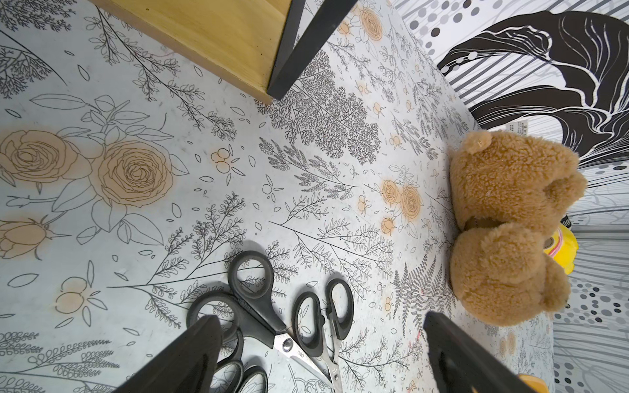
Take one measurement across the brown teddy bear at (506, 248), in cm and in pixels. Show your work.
Physical size ≈ 21.9 cm
Endpoints: (495, 324), (524, 136)
Size in the image = √((524 − 495)² + (324 − 136)²) = 190 px
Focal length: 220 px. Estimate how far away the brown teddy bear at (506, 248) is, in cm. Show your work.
Depth = focal length × physical size ÷ size in the image = 220 × 21.9 ÷ 190 = 25.4 cm
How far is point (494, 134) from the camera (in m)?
0.29
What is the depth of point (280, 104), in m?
0.20
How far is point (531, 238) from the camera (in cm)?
23.4
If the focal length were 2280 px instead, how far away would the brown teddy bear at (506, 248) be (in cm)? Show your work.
Depth = focal length × physical size ÷ size in the image = 2280 × 21.9 ÷ 190 = 262.8 cm
